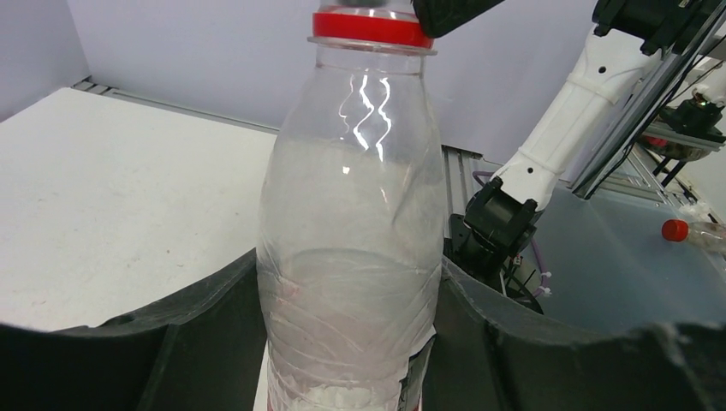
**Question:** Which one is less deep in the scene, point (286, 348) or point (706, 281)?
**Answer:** Point (286, 348)

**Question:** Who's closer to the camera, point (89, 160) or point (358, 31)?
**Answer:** Point (358, 31)

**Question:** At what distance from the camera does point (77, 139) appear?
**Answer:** 596 mm

